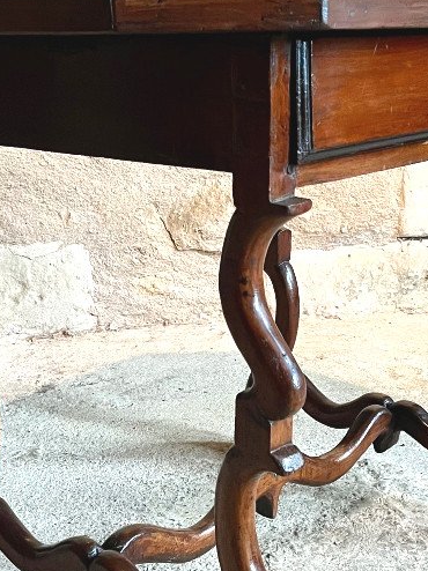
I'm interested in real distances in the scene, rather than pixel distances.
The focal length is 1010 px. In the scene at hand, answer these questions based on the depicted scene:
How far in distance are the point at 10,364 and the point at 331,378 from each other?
2.45 ft

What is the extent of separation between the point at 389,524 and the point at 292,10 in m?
0.98

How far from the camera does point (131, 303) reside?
2612 millimetres

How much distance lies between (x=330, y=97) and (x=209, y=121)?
0.12 meters

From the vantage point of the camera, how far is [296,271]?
2661mm

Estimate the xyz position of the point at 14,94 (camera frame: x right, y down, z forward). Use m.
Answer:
(-0.23, -0.22, 1.17)

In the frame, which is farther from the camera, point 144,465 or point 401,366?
point 401,366

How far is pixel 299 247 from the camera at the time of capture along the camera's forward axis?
105 inches

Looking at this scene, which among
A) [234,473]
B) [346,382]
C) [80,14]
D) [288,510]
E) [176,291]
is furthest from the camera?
[176,291]

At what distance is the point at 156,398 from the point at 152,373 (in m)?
0.16

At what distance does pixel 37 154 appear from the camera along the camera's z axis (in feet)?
8.01

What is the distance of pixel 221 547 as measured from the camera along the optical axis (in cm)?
107

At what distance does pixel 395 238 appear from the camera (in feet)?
8.93

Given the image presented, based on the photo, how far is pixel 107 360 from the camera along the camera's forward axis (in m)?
2.38

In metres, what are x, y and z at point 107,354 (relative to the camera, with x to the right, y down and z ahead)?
(-0.26, 0.17, 2.42)

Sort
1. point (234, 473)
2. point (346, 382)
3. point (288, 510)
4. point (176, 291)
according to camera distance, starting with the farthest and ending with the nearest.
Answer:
point (176, 291)
point (346, 382)
point (288, 510)
point (234, 473)

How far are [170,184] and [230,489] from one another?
5.17 ft

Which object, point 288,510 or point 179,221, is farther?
point 179,221

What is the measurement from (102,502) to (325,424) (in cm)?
43

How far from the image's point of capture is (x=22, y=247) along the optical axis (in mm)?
2514

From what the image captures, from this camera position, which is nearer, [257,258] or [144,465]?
[257,258]

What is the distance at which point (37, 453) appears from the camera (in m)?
1.86

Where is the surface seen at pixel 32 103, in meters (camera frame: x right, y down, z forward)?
(-0.21, -0.21, 1.15)
